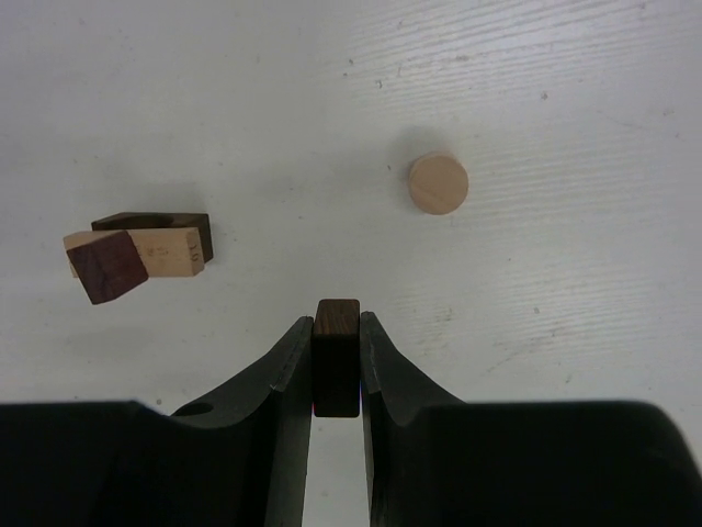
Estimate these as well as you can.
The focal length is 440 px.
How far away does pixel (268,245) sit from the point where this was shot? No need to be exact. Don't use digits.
two hundred sixty-nine millimetres
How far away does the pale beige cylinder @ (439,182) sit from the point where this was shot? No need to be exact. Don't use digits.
two hundred thirteen millimetres
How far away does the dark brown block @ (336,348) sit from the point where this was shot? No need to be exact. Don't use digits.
one hundred thirty-three millimetres
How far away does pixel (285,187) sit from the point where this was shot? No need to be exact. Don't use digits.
two hundred fifty-five millimetres
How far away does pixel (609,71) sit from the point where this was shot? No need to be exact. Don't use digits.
two hundred thirteen millimetres
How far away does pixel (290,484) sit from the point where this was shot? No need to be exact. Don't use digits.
eighty-two millimetres
